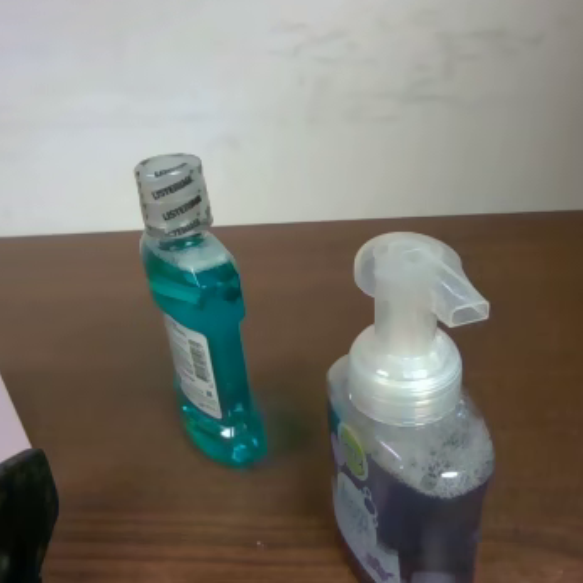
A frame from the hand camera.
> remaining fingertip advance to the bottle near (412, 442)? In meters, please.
0.075
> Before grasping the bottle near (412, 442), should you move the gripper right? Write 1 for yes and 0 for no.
1
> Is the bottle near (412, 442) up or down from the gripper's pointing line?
down
